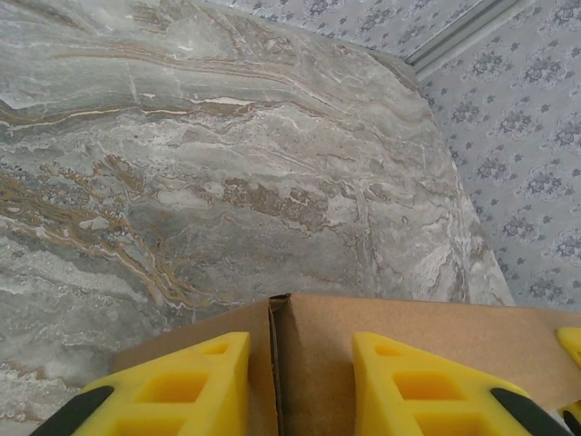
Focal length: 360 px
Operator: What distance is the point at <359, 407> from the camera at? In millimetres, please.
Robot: Roughly 78 mm
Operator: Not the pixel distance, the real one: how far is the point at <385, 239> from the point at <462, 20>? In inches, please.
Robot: Roughly 17.9 in
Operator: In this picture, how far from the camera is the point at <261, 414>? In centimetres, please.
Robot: Roughly 8.1 cm
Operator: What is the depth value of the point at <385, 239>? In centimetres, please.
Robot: Roughly 41.6 cm
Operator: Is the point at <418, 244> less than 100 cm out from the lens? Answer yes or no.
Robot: Yes
